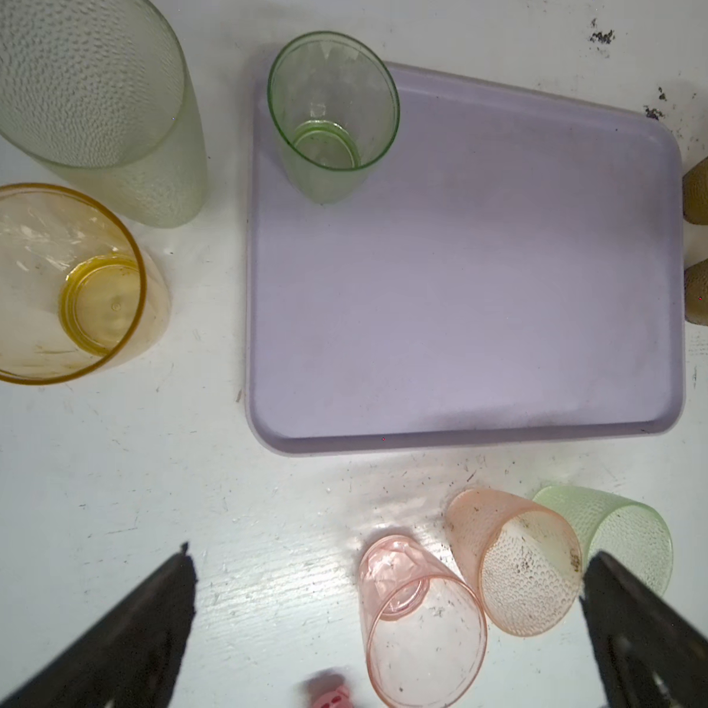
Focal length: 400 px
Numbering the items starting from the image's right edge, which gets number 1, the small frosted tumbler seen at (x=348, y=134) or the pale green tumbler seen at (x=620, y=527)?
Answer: the pale green tumbler
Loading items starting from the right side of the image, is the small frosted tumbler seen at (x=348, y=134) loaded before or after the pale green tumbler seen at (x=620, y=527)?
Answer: after
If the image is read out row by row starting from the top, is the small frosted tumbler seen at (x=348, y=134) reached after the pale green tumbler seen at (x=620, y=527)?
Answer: no
